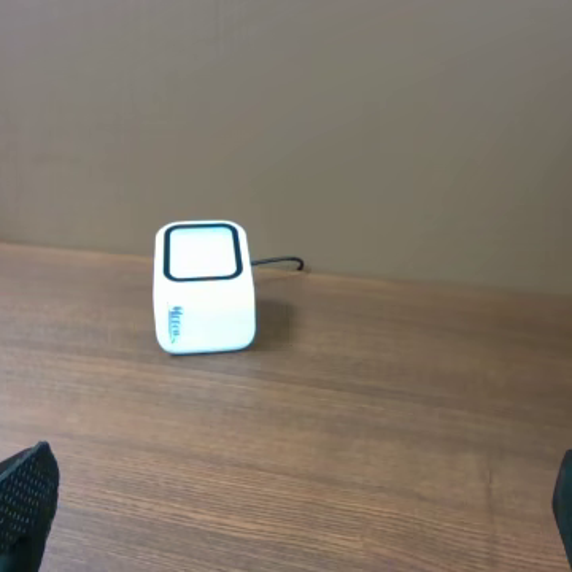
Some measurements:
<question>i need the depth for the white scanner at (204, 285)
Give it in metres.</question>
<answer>0.459 m</answer>
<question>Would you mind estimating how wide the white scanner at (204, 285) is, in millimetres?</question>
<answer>87 mm</answer>
